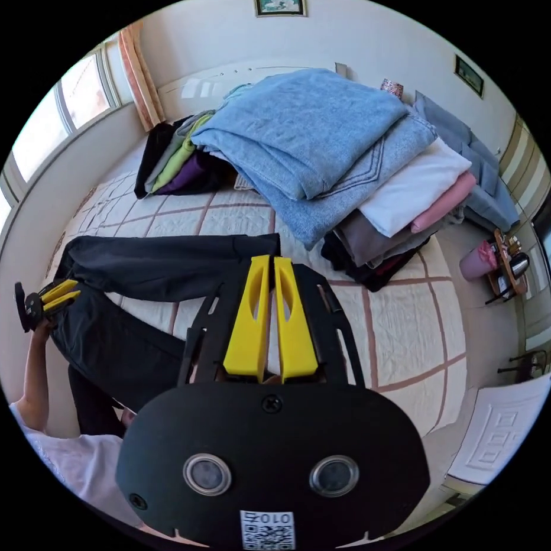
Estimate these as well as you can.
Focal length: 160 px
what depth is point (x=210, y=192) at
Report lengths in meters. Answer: 0.434 meters.
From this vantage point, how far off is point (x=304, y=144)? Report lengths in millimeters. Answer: 165 millimeters.
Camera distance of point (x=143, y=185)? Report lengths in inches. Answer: 16.2 inches.
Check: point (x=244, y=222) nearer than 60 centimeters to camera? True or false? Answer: True.
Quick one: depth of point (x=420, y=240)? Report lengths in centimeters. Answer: 19.5 centimeters.
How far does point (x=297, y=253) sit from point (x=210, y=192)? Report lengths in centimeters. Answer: 32.7 centimeters.
